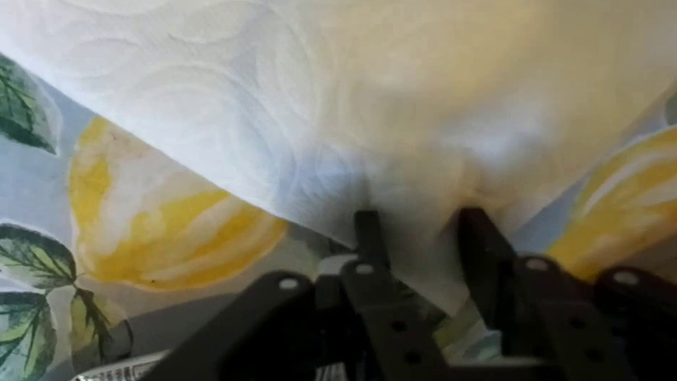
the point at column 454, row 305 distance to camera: 18.1cm
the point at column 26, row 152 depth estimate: 16.8cm
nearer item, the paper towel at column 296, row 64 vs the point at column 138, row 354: the paper towel at column 296, row 64
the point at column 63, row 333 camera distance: 18.8cm
